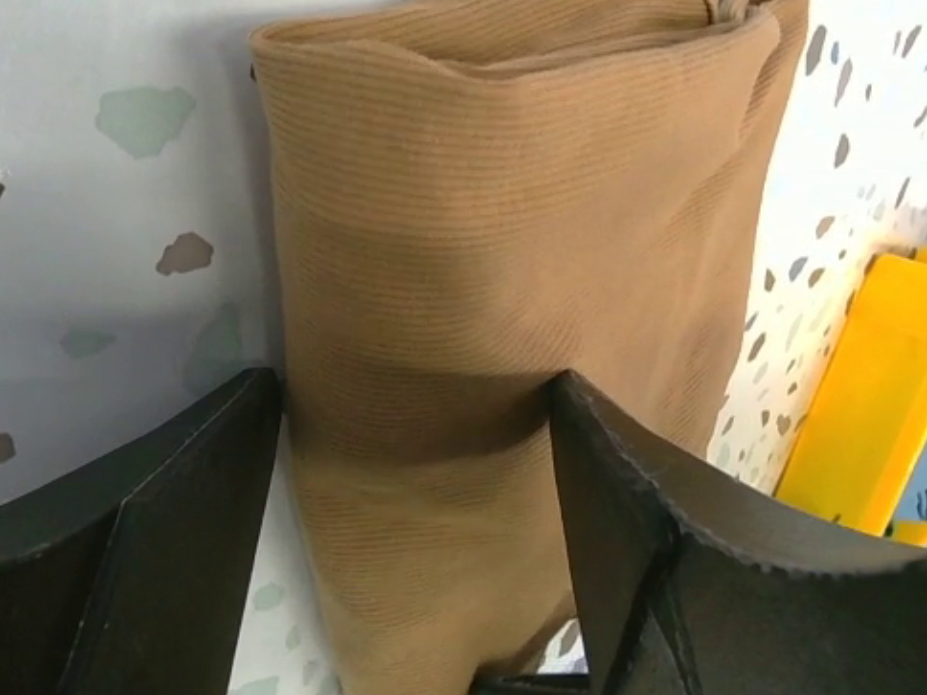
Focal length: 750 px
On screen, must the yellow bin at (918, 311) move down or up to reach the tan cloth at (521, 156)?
Up.

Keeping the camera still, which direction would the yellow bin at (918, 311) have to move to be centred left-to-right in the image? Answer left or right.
Left.

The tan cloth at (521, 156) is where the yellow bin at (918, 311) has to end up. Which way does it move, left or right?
Left.

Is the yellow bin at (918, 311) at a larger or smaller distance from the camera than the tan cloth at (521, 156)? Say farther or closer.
Farther.

